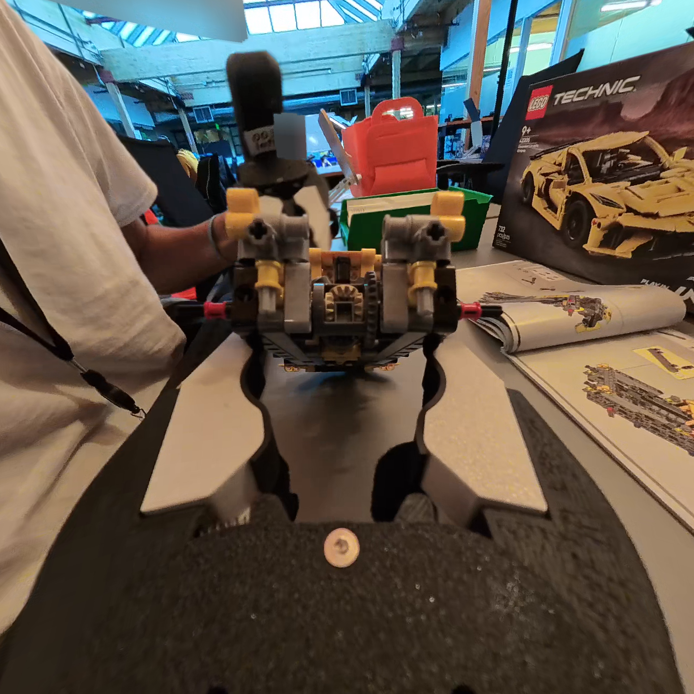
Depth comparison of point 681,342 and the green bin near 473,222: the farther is the green bin near 473,222.
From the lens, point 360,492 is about 8.3in away.
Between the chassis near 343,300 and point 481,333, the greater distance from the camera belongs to point 481,333.
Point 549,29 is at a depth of 182.2in.
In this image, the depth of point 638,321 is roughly 12.3in.
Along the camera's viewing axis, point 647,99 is 13.6in out.
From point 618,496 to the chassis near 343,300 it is 9.0in.
